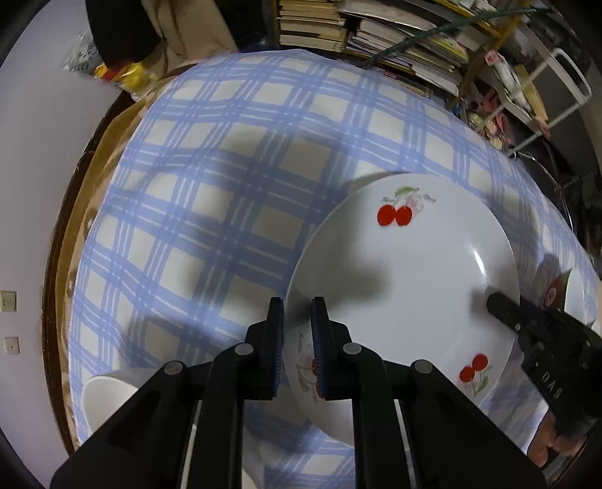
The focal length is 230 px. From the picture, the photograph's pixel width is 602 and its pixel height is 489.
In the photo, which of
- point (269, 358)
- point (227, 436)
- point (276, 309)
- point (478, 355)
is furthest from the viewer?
point (478, 355)

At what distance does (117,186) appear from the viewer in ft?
0.562

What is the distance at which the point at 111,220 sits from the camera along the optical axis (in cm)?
16.0

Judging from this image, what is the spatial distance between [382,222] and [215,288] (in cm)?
11.6

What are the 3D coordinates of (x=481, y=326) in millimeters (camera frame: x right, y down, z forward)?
(151, 67, 137)

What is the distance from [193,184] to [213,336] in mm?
108

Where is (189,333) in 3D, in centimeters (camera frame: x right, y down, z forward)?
(-7.3, 6.0, 13.7)

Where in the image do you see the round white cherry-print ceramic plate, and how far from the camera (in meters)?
(406,286), 0.144 meters

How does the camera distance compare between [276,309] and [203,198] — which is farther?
[203,198]

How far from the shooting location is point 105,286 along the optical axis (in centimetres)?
15.2

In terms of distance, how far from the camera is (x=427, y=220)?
14.5 cm

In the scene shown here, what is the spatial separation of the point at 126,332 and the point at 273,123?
8.16 inches

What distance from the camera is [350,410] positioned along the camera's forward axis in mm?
120

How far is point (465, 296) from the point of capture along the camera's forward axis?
0.144 meters

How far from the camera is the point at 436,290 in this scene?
0.145 metres

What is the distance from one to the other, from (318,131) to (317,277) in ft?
0.360

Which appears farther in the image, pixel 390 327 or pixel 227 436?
pixel 390 327

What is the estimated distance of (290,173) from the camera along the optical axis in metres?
0.156
